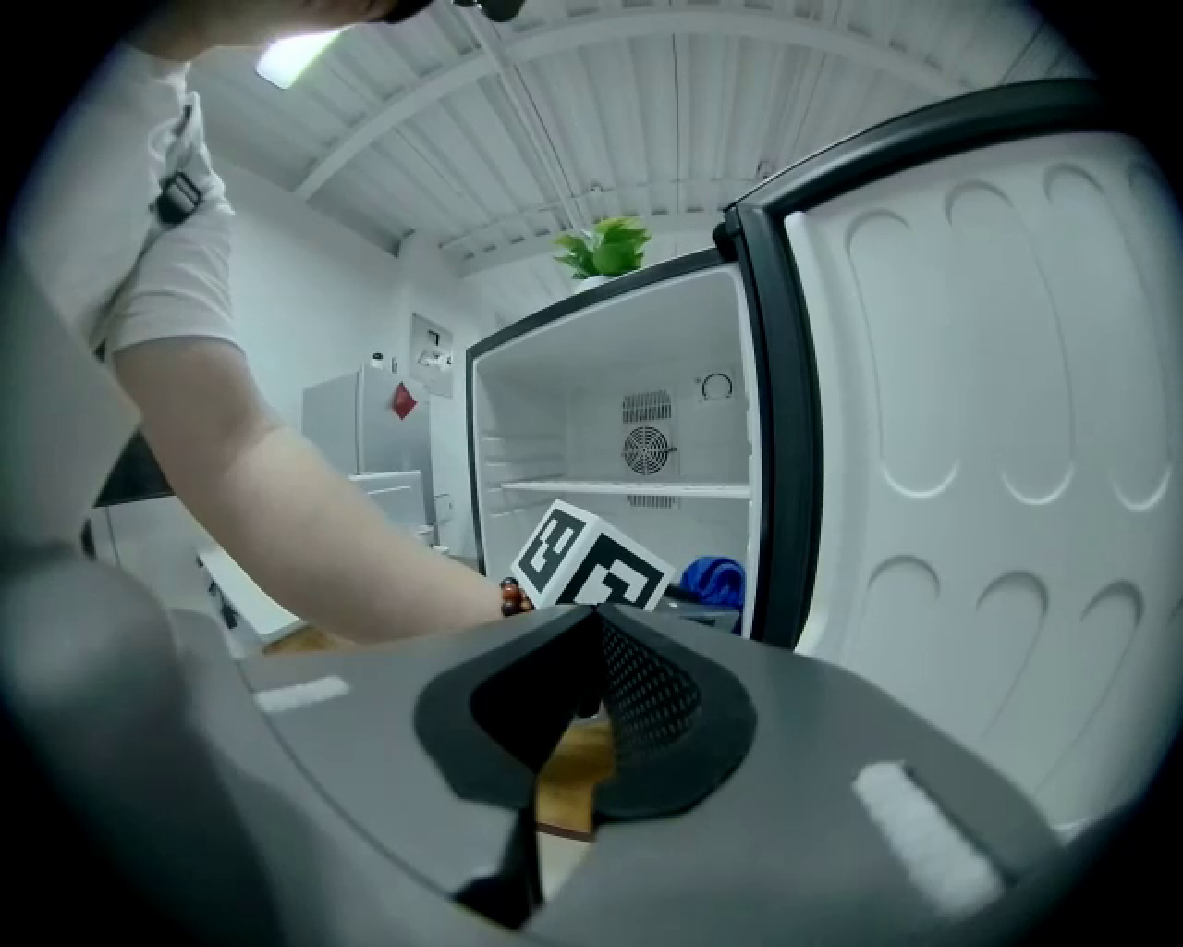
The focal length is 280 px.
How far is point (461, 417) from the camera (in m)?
2.37
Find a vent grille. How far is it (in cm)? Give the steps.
Pixel: (651, 405)
Endpoints: (624, 410), (671, 404)
Span in pixels = √((671 − 624)² + (410 − 404)²) = 47 px
Actual span ≈ 8.4 cm
Distance = focal length × actual span ÷ span in pixels = 280 × 8.4 ÷ 47 = 50.0 cm
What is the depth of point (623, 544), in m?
0.16
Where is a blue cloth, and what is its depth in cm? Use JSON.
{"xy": [712, 579], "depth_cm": 24.0}
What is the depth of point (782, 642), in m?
0.14
